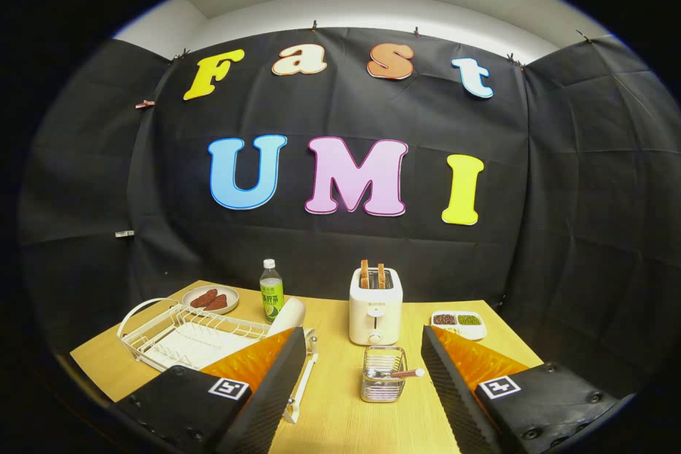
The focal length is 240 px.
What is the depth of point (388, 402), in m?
0.324
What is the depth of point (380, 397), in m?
0.316
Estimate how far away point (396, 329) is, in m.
0.510
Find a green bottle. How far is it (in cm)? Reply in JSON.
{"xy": [272, 284], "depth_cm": 55.3}
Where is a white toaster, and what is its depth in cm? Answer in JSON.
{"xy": [373, 301], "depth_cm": 48.6}
